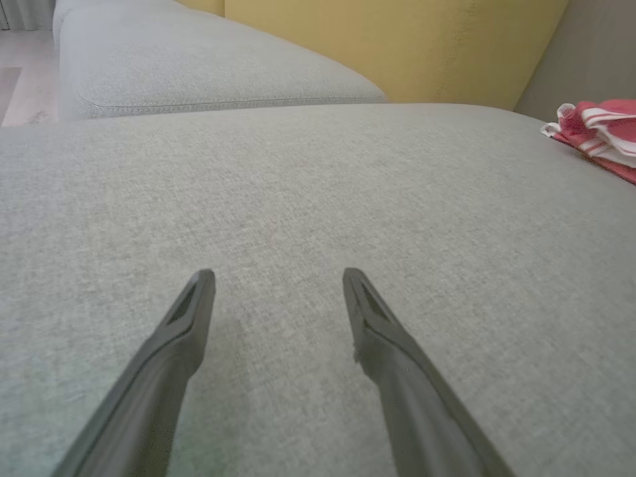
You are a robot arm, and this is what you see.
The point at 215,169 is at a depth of 180 millimeters.
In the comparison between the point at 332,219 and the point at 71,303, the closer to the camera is the point at 71,303.
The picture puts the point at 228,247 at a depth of 132 millimeters.
